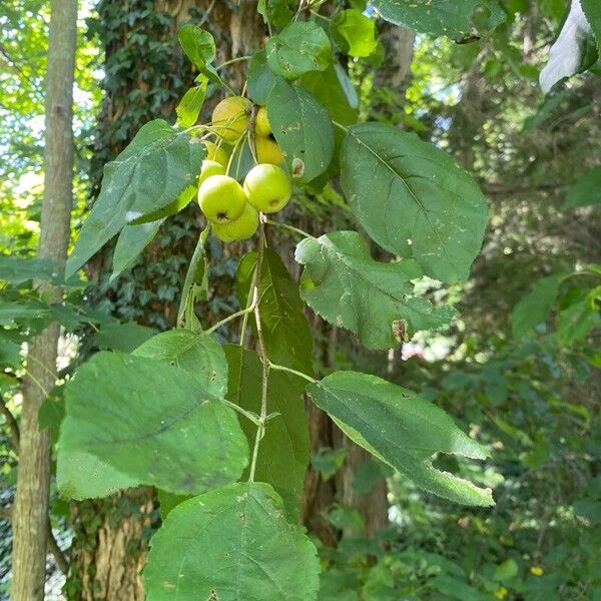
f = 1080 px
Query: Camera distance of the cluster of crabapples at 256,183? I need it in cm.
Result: 52.1 cm
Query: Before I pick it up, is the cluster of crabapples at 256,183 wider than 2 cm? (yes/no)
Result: Yes
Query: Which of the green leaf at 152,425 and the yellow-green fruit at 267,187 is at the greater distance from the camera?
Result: The yellow-green fruit
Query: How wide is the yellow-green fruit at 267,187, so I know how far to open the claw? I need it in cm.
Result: 2.3 cm
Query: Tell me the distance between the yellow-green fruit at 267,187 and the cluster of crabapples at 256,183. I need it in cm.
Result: 0.6 cm
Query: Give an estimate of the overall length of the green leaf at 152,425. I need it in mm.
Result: 70 mm
